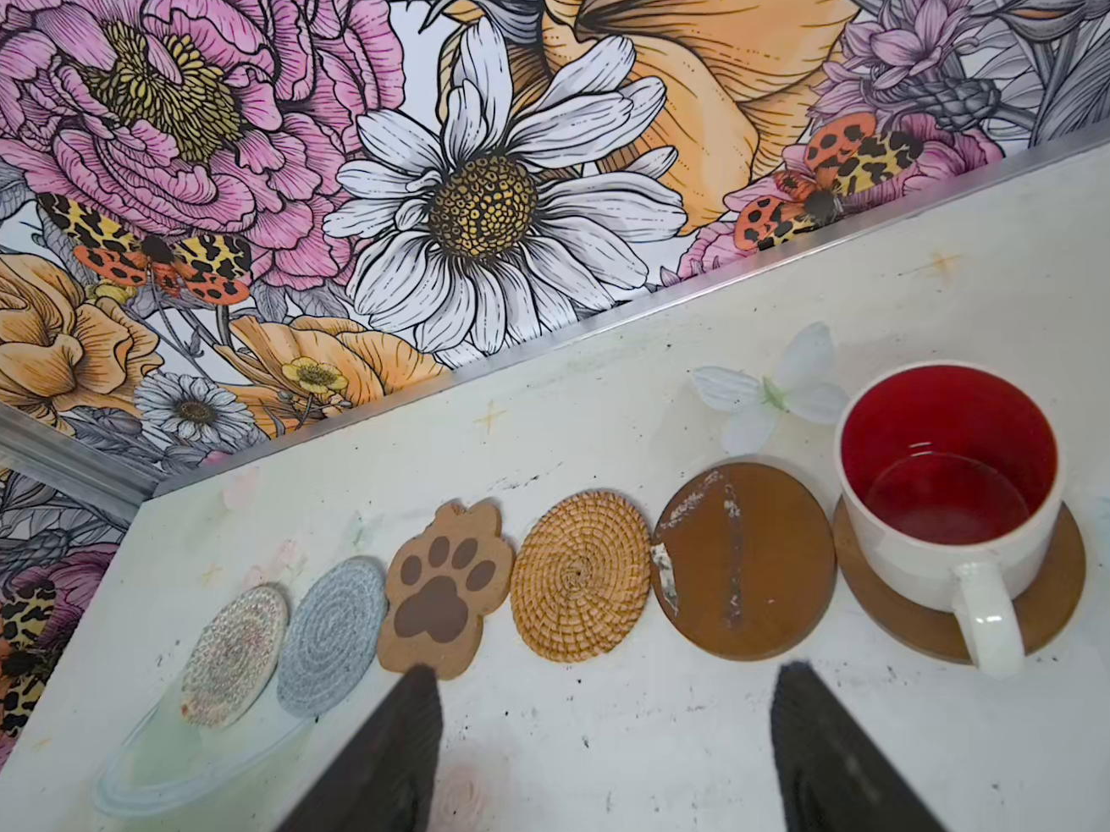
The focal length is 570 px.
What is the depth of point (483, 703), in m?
0.366
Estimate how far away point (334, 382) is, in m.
0.628
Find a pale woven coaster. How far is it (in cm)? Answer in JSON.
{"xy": [223, 680], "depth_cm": 47.3}
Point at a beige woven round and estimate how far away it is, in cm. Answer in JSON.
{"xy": [579, 588], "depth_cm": 37.6}
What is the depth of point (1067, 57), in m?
0.398
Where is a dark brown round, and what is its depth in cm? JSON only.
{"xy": [742, 528], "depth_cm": 34.3}
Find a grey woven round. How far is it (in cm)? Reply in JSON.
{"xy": [330, 641], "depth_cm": 44.4}
